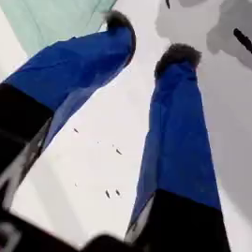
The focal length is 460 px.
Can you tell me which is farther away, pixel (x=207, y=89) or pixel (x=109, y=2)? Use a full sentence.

From the camera's viewpoint, the farther of pixel (x=207, y=89) and pixel (x=109, y=2) is pixel (x=109, y=2).

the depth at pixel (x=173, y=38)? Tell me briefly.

In camera coordinates, pixel (x=173, y=38) has a depth of 210 millimeters.

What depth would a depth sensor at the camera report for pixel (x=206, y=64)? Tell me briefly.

The camera's distance to pixel (x=206, y=64) comes out to 198 millimeters.

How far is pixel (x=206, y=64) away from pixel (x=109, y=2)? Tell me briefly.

The distance of pixel (x=206, y=64) from pixel (x=109, y=2) is about 70 millimeters.

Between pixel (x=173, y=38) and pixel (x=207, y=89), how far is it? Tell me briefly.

The straight-line distance between pixel (x=207, y=89) and pixel (x=173, y=38) is 29 millimeters.

